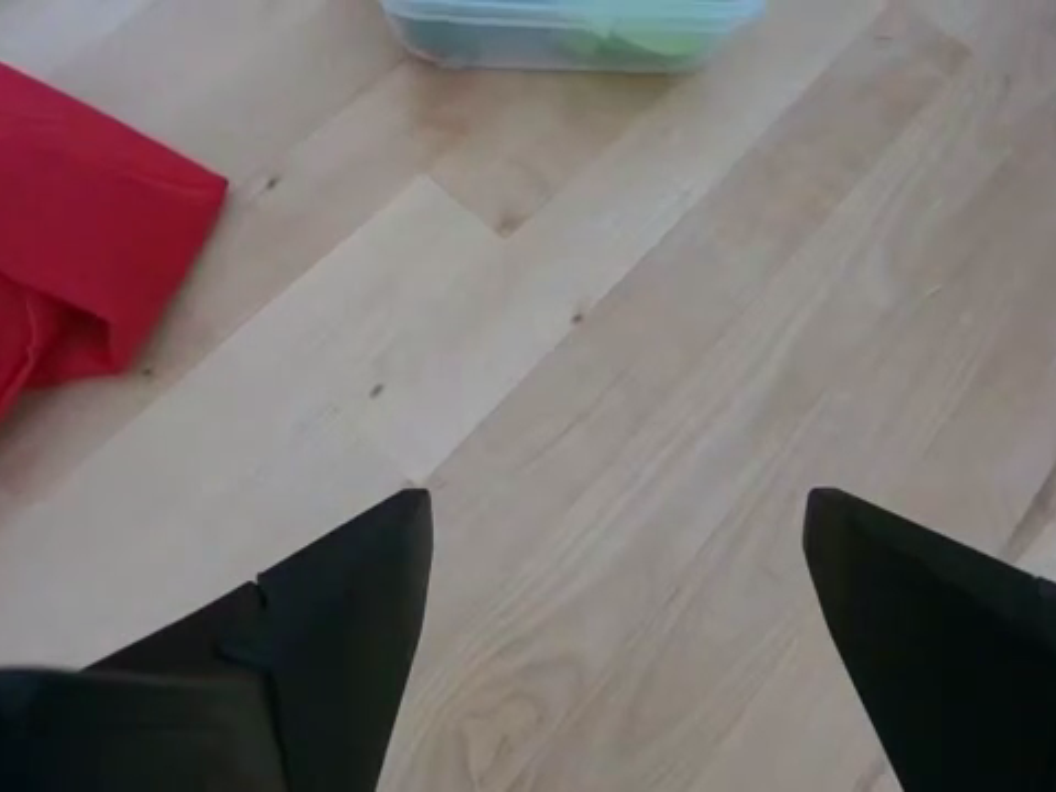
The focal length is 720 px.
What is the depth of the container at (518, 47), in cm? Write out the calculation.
Actual size ≈ 13.8 cm
Edge pixels: (399, 36), (729, 36)
Size in pixels = 729 − 399 = 330 px
Depth = focal length × actual size / size in pixels = 720 × 13.8 / 330 = 30.1 cm
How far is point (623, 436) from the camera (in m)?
0.278
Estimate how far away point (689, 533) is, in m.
0.270
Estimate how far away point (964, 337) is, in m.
0.309
